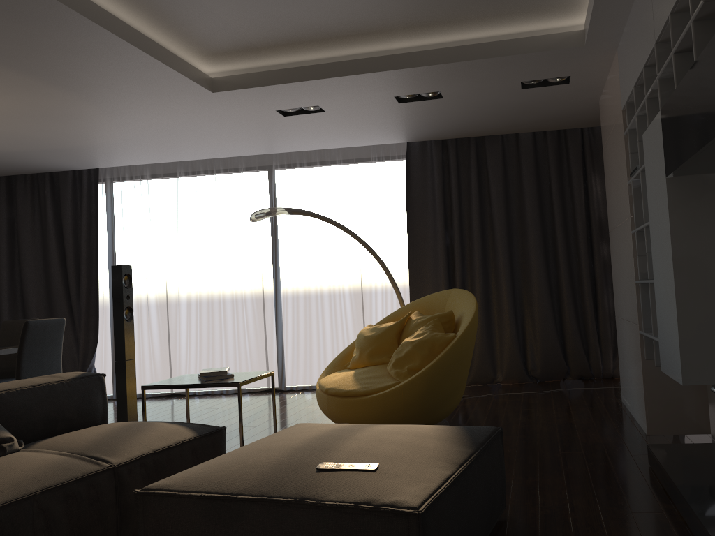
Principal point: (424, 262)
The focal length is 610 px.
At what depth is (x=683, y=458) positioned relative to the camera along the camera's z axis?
9.79 ft

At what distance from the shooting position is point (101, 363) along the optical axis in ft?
22.6

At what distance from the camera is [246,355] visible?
22.1 feet

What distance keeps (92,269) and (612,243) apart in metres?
5.50

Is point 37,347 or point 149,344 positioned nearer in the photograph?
point 37,347

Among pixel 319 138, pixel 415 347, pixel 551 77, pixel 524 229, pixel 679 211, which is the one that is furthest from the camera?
pixel 524 229

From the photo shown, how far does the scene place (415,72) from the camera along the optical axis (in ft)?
13.8

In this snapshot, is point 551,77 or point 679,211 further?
point 551,77

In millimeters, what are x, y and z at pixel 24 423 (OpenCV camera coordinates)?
(-1880, 760, 2879)

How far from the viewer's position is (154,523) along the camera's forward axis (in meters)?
2.05

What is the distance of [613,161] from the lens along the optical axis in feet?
14.9

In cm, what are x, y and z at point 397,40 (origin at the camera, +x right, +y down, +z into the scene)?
(-18, -149, 413)

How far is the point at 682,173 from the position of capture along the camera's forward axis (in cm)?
276

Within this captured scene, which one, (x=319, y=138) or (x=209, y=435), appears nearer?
(x=209, y=435)

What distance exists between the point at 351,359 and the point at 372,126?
210cm

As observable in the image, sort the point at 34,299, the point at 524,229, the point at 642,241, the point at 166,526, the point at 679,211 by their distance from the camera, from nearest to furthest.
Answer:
the point at 166,526, the point at 679,211, the point at 642,241, the point at 524,229, the point at 34,299

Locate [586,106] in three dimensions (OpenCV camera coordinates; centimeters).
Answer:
(139, -134, 528)

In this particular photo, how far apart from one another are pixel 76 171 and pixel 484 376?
501 cm

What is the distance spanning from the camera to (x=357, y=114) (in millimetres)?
5106

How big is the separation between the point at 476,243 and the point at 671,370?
131 inches

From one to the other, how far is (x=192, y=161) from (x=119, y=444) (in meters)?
4.81

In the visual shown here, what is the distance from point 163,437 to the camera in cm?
278

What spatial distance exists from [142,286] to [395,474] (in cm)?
575
